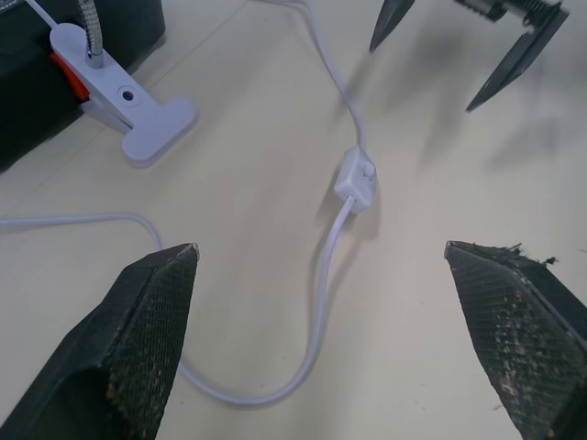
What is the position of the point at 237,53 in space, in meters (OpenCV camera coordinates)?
(-0.057, -0.170, 0.364)

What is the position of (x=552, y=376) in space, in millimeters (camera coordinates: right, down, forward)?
(46, 27, 63)

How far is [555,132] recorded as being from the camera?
32.1 centimetres

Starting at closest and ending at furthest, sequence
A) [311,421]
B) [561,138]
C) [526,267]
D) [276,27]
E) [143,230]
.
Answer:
[526,267] → [311,421] → [143,230] → [561,138] → [276,27]

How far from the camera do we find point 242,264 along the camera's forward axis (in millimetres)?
240

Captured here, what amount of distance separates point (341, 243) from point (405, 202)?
6.4 cm

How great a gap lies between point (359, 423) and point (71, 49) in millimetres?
327

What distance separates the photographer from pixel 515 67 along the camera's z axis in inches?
9.07

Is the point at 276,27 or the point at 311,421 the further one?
the point at 276,27

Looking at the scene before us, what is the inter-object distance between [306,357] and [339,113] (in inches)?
8.33

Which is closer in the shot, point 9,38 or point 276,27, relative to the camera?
point 9,38

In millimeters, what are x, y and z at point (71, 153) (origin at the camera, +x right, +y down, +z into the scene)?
(-178, -55, 286)

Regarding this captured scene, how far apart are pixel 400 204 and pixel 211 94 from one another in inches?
7.71

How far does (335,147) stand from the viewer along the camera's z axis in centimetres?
30.0

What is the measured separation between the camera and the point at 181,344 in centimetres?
8.7

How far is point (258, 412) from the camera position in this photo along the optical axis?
194mm

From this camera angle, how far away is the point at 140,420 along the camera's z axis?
0.213ft

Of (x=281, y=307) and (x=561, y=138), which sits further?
(x=561, y=138)

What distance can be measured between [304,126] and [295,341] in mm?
180

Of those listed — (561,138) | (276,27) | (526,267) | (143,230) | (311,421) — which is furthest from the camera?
(276,27)

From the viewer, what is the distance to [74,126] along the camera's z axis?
0.996 ft

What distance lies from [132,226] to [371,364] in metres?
0.181

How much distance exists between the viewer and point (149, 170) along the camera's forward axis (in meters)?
0.281
